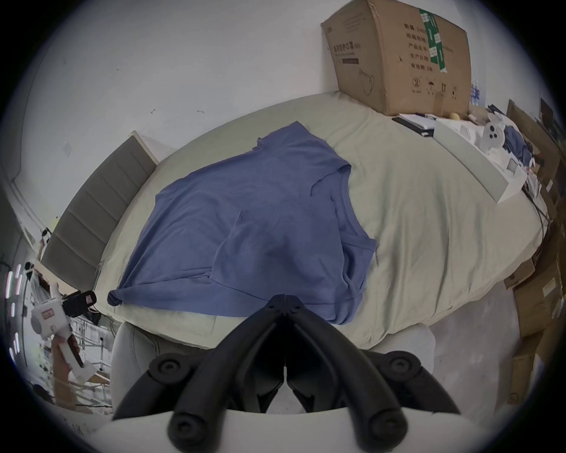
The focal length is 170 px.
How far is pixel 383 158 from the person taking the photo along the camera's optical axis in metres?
0.31

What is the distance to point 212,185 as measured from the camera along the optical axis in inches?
17.37

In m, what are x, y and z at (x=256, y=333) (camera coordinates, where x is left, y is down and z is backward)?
(0.012, 0.049, -0.067)

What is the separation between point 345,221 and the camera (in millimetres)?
252

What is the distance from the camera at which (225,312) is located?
0.22m

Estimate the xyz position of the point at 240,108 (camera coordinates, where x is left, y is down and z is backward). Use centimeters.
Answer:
(27.6, -78.2, -90.9)

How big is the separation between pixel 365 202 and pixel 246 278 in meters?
0.23

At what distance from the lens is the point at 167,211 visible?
0.45 m

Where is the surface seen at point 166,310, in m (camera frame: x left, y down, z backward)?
(0.225, 0.162, -0.249)

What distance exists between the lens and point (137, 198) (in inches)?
30.15

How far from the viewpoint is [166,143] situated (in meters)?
1.01

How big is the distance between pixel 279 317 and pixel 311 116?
0.69 metres

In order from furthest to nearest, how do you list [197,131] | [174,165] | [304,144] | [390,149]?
[197,131] → [174,165] → [304,144] → [390,149]

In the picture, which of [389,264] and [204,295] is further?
[204,295]

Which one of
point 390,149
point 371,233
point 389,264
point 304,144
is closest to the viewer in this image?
point 389,264

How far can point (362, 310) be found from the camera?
17.6cm

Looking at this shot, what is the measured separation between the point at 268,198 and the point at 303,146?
18.8 centimetres

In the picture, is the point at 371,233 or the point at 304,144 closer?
the point at 371,233

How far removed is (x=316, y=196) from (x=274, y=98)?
0.97 meters

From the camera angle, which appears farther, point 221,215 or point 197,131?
point 197,131

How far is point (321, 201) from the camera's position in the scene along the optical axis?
0.942 feet

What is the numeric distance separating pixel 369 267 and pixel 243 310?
0.597 feet

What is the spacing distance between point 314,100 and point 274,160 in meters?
0.64
